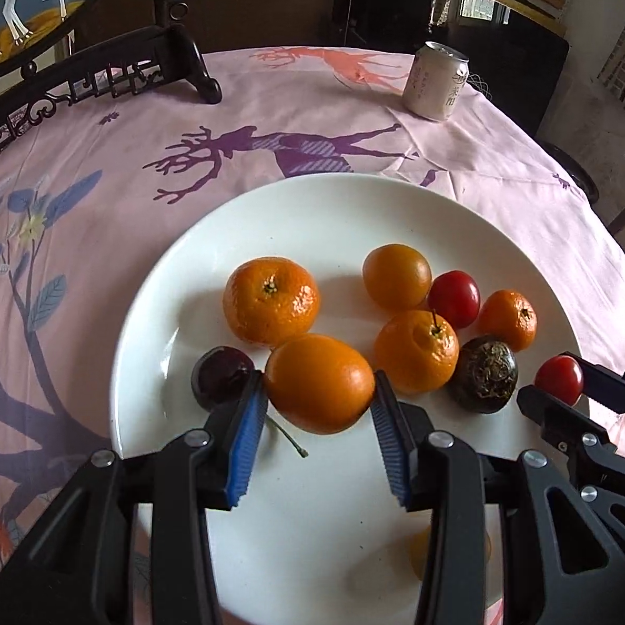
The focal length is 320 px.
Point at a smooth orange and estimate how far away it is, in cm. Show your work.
Location: (320, 383)
Edges: (272, 352), (363, 413)
Size in the image = √((363 - 272)² + (413 - 352)²) = 110 px
Real size ≈ 3.8 cm
Depth = focal length × real size / size in the image = 320 × 3.8 / 110 = 11.1 cm
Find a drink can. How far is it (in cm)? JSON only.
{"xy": [436, 80], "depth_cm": 27.9}
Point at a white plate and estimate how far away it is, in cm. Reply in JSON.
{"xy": [318, 209], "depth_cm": 19.0}
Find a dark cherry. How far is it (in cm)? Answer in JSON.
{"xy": [223, 377], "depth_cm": 12.7}
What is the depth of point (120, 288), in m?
0.17
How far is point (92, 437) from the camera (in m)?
0.13
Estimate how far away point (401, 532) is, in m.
0.12
